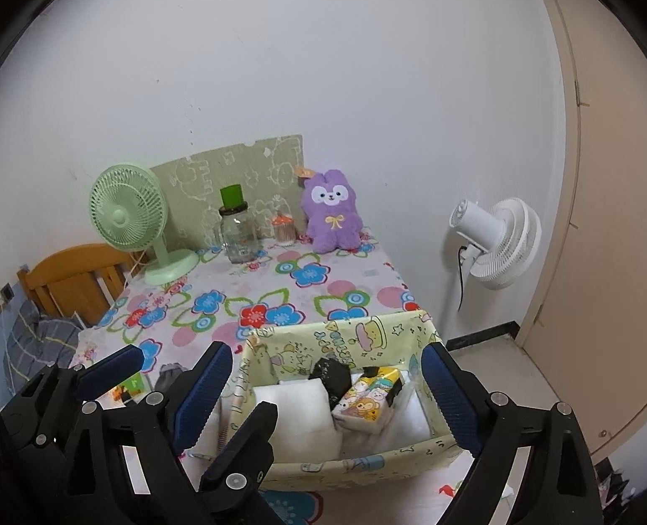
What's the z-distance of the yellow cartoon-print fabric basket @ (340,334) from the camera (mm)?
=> approx. 267 mm
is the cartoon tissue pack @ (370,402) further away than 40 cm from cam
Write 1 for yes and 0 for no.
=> 0
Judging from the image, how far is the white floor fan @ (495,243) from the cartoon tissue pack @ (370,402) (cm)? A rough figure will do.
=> approx. 62 cm
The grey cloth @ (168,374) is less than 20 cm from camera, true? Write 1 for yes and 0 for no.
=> 0
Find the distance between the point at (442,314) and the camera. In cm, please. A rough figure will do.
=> approx. 99 cm
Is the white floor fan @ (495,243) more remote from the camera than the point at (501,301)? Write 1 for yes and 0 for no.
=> 0
